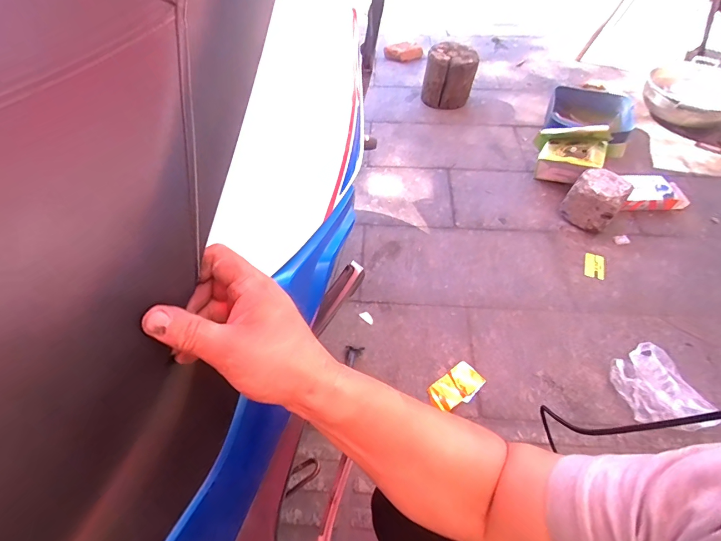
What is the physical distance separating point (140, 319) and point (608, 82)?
9.266ft

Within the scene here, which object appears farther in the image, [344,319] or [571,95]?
[571,95]

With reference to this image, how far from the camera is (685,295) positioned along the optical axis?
112.0 centimetres

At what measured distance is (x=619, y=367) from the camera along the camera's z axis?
3.048 feet

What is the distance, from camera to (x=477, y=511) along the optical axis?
13.30 inches

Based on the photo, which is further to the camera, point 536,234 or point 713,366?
point 536,234

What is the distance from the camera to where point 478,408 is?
89.9cm

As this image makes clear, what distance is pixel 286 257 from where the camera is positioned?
16.62 inches

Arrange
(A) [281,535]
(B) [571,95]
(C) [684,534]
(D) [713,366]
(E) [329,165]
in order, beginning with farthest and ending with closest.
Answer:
(B) [571,95] → (D) [713,366] → (A) [281,535] → (E) [329,165] → (C) [684,534]

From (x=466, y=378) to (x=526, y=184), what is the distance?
861 millimetres

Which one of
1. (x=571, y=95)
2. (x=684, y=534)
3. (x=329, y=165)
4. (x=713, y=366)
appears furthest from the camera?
(x=571, y=95)

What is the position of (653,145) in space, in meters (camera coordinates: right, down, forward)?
(1.335, -0.569, 1.693)

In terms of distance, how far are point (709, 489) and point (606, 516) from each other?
0.067 metres

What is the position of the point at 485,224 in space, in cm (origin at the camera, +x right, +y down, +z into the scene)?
(43.9, -15.9, 130.0)

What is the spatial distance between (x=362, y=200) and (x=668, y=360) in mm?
993

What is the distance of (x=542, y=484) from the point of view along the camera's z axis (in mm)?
304

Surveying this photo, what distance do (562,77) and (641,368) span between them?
1639 millimetres

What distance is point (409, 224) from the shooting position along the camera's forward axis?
1256mm

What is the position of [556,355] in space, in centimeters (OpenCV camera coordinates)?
(52.4, 22.5, 99.1)

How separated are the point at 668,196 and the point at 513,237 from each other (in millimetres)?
644

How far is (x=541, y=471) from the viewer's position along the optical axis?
0.314 m

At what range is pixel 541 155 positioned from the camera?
1.402 metres

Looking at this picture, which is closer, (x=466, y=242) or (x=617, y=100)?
(x=466, y=242)
